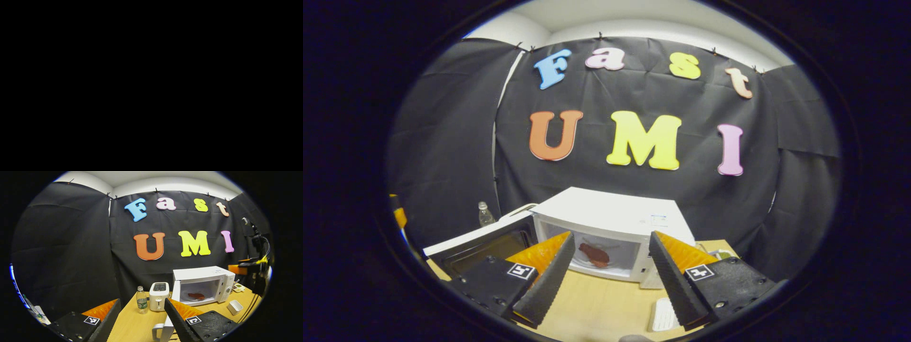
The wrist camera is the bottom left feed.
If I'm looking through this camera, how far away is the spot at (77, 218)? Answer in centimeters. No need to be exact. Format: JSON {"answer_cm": 48}
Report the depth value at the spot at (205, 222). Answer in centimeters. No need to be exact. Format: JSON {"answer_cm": 80}
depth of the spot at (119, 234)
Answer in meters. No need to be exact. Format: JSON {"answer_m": 0.82}
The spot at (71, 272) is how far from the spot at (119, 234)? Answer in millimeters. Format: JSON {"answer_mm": 598}
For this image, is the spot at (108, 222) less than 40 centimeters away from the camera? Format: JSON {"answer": false}
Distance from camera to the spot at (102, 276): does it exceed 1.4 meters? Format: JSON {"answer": false}
